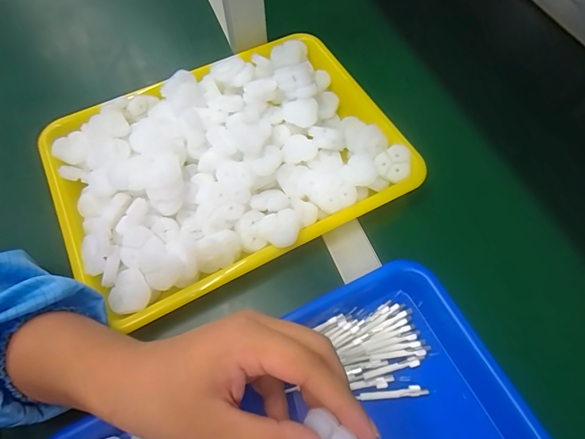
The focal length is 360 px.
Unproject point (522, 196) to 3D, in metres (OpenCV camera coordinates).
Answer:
(0.719, -0.071, 1.140)

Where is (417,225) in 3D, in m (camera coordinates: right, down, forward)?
(0.456, 0.023, 1.333)

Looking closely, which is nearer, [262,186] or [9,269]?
[9,269]

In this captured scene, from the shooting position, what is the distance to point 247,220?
1.105 feet

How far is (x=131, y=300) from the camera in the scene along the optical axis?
0.988 feet

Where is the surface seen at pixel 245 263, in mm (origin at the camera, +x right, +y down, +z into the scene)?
(-41, 38, 313)

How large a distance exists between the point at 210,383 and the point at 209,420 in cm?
1.9

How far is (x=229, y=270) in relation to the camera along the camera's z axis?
0.310m

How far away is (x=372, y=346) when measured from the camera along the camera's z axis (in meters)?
0.290

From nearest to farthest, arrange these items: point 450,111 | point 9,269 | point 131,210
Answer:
1. point 9,269
2. point 131,210
3. point 450,111

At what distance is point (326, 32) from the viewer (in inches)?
33.53

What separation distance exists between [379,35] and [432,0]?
126 mm

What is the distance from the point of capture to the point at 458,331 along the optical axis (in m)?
0.309

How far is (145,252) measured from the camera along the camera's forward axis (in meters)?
0.310

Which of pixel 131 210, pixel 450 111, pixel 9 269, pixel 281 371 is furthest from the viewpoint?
pixel 450 111

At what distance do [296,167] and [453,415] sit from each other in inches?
9.86

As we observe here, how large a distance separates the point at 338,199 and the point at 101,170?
0.232 meters

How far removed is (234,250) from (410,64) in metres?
0.816

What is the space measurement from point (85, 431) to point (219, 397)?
5.52 inches

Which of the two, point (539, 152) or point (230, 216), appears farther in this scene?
point (539, 152)

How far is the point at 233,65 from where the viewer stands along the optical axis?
1.289 feet

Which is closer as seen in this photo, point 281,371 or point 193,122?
point 281,371

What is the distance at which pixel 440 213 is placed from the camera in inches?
48.35
